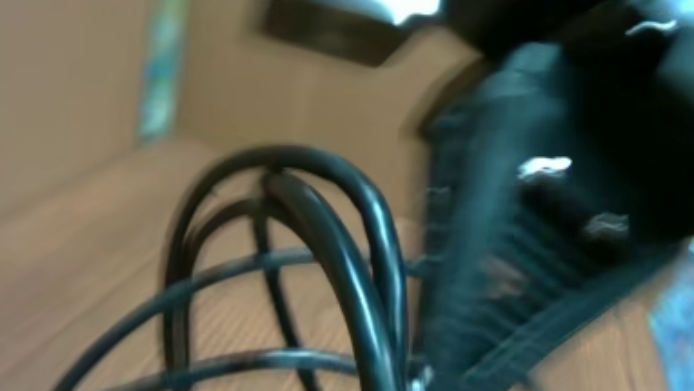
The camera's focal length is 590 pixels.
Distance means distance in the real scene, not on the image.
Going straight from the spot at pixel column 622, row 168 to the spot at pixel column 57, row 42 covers 0.686 meters.
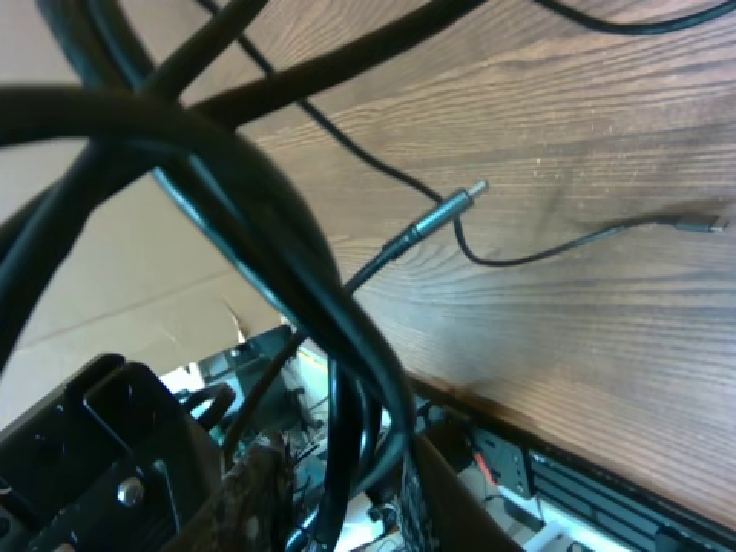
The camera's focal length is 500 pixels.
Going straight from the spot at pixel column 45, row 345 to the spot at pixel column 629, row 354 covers 0.880 meters.
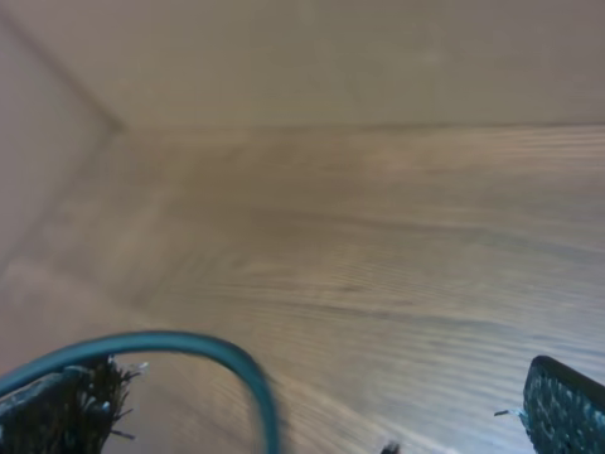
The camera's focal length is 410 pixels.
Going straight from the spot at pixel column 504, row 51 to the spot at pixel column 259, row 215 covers 0.391 meters.
